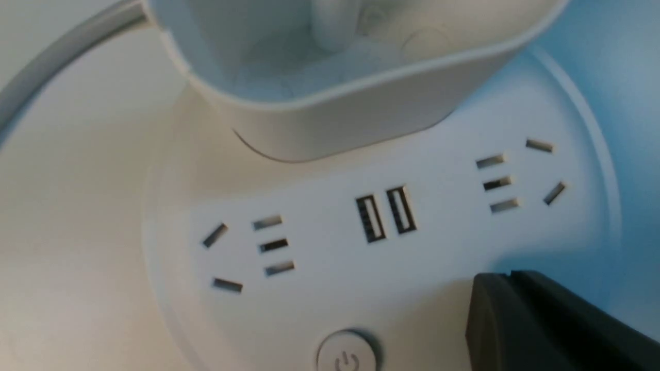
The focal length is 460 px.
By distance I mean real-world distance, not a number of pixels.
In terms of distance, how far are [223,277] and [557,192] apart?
10.7cm

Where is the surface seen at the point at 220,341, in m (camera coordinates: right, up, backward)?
(-0.031, -0.043, -0.132)

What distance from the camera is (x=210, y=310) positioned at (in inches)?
5.55

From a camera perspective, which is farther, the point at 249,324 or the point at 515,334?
the point at 249,324

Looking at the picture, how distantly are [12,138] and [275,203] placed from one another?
8.5cm

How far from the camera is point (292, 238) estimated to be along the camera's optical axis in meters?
0.146

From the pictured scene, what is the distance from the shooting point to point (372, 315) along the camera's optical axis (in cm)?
13.9

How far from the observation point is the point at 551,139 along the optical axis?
0.481 ft

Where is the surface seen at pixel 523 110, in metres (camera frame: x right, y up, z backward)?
(0.061, 0.026, -0.148)

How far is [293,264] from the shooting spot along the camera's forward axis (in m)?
0.146

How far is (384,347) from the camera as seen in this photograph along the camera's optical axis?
0.130 m

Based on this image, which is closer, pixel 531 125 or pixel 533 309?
pixel 533 309

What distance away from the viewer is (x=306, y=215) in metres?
0.146

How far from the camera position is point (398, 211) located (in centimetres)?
14.7

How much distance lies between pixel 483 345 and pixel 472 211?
2.00 inches

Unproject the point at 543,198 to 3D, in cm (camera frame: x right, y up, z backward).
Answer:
(6.6, -0.2, -14.7)

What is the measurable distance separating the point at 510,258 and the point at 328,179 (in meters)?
0.063

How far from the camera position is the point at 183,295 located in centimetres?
14.2

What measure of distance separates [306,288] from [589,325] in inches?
3.07

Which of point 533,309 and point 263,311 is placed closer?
point 533,309

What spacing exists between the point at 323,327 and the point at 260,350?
0.019 m
